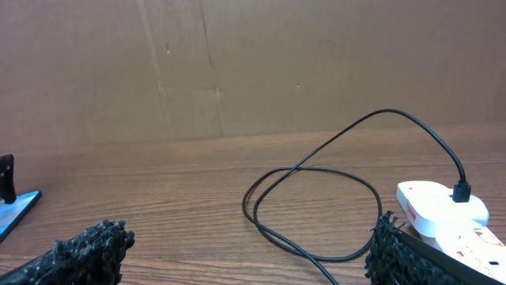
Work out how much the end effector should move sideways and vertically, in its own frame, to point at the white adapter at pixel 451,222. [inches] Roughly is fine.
Go 8 in to the right and 5 in down.
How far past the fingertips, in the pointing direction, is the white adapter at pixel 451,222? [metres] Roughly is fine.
Still 0.13 m.
